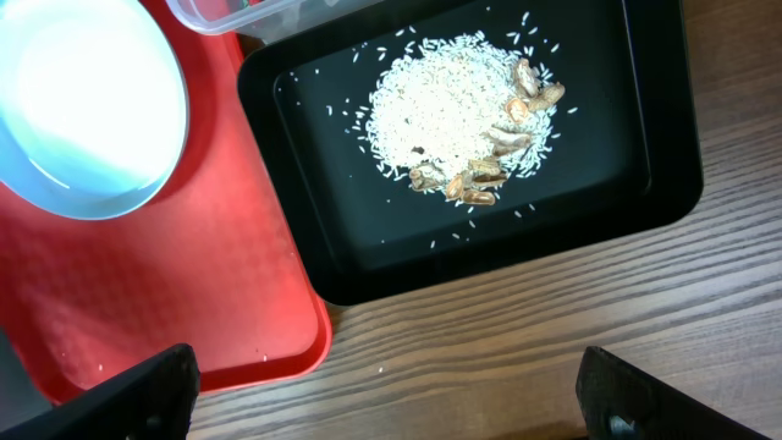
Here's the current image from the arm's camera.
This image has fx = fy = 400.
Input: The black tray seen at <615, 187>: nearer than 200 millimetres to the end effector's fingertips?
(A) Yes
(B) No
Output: B
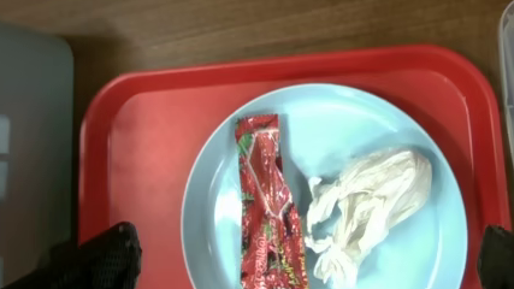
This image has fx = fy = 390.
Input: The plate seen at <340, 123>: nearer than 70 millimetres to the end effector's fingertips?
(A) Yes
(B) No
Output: B
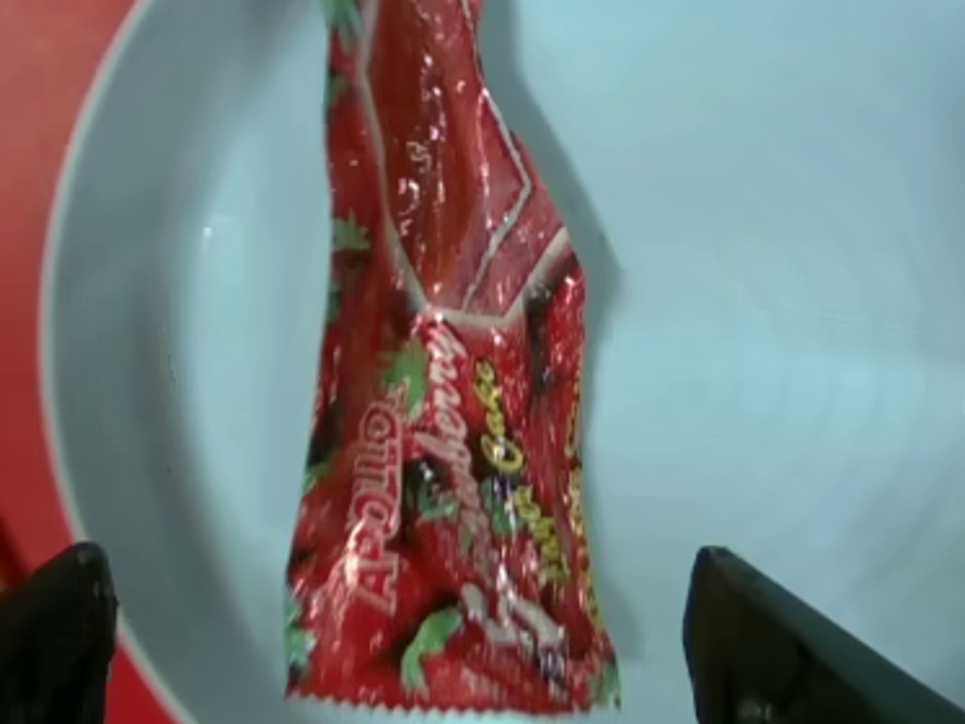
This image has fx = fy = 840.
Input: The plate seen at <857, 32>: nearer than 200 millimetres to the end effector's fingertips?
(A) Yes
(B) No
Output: A
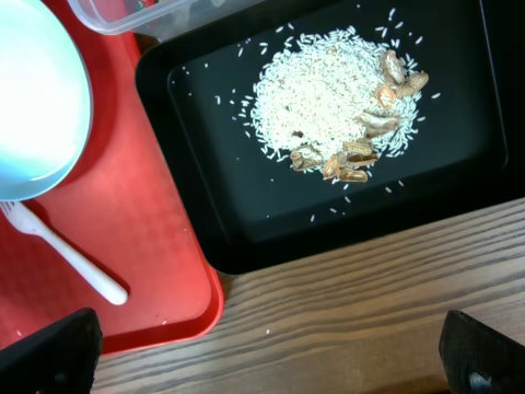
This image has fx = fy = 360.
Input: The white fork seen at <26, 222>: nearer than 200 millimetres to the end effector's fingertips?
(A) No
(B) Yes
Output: A
